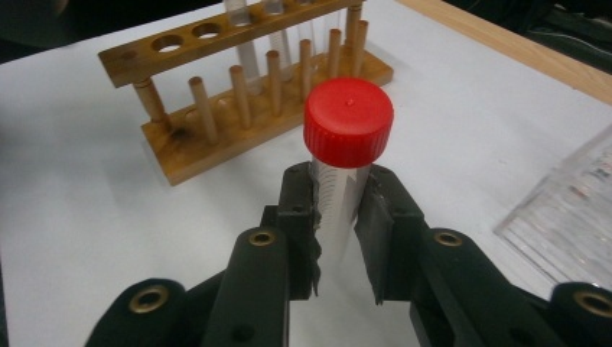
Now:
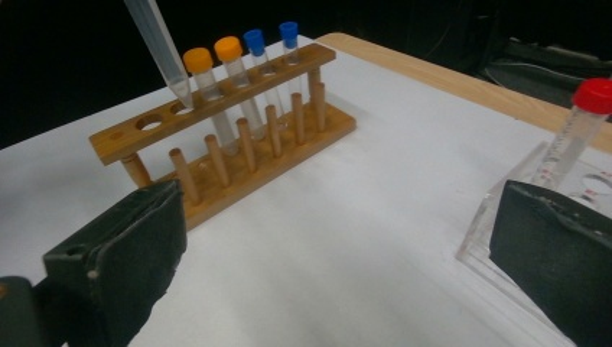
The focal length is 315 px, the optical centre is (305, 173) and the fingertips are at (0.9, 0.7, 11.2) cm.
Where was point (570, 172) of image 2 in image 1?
out of view
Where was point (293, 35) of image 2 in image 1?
out of view
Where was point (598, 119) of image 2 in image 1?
out of view
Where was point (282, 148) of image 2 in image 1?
[310, 93]
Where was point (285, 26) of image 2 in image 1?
out of view
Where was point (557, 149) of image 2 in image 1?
out of view
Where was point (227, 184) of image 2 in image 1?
[248, 125]
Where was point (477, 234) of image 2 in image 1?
[526, 211]
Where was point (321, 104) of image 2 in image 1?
[360, 47]
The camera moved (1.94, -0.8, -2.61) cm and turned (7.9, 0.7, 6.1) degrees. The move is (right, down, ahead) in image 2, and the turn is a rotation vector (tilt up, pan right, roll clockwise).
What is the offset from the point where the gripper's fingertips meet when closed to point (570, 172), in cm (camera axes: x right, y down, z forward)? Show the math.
Match in image 1: out of view, so can't triangulate
Depth ≈ 20.4 cm
Right of the camera ≈ 17.4 cm
Down from the camera ≈ 0.0 cm
Offset = (right, down, depth) - fingertips = (17.4, 0.0, 20.4) - (0.9, 0.7, 11.2) = (16.5, -0.7, 9.2) cm
Between the fingers? no
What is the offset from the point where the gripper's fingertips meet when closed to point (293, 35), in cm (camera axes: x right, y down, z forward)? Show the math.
Match in image 1: out of view, so can't triangulate
Depth ≈ 29.0 cm
Right of the camera = (x - centre x) × depth / focal length = (293 - 305) × 29.0 / 315 = -1.1 cm
Down from the camera = (y - centre y) × depth / focal length = (35 - 173) × 29.0 / 315 = -12.7 cm
Offset = (right, down, depth) - fingertips = (-1.1, -12.7, 29.0) - (0.9, 0.7, 11.2) = (-2.0, -13.4, 17.8) cm
Between the fingers? no
